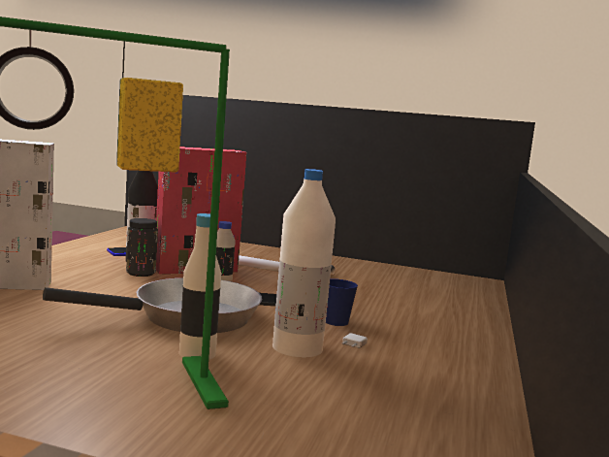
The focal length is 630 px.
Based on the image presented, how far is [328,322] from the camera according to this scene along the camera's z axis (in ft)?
4.074

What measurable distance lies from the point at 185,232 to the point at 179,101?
74.3 centimetres

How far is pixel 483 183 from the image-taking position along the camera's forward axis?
1738 millimetres

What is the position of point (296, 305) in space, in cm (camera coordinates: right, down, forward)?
(-1.4, 12.7, 104.2)

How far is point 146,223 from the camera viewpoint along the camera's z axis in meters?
1.433

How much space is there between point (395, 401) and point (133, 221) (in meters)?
0.781

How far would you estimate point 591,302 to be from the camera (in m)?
0.595

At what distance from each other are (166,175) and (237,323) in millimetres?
470

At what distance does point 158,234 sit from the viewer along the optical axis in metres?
1.498

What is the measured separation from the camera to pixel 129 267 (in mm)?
1451

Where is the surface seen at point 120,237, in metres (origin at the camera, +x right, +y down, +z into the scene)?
(-0.550, 0.026, 1.862)

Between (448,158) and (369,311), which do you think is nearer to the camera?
(369,311)

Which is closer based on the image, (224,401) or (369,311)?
(224,401)

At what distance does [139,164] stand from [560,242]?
0.552 m

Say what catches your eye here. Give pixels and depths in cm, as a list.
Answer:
- sponge (149, 124): 77.8 cm
- charger (354, 341): 112.6 cm
- bottle (225, 250): 146.5 cm
- jar (142, 246): 143.6 cm

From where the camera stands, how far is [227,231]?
57.84 inches

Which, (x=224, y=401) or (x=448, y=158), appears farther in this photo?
(x=448, y=158)

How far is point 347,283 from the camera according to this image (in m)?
1.272
